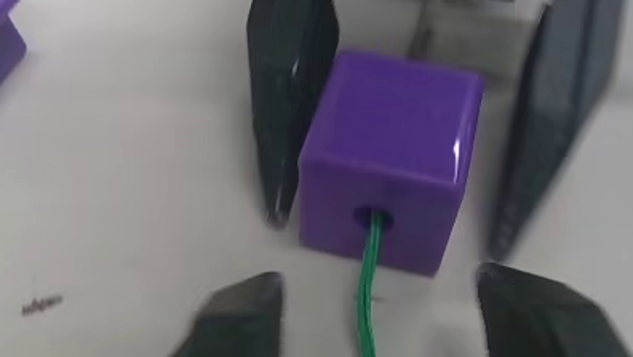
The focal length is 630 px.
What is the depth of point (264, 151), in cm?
12.7
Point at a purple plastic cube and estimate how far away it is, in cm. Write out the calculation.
Location: (390, 138)
Endpoints: (305, 141), (466, 177)
Apparent span = √((466 - 305)² + (177 - 141)²) = 165 px
True span ≈ 2.8 cm
Depth = focal length · true span / apparent span = 630 · 2.8 / 165 = 10.7 cm
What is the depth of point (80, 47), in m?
0.161
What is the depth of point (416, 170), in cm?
10.4
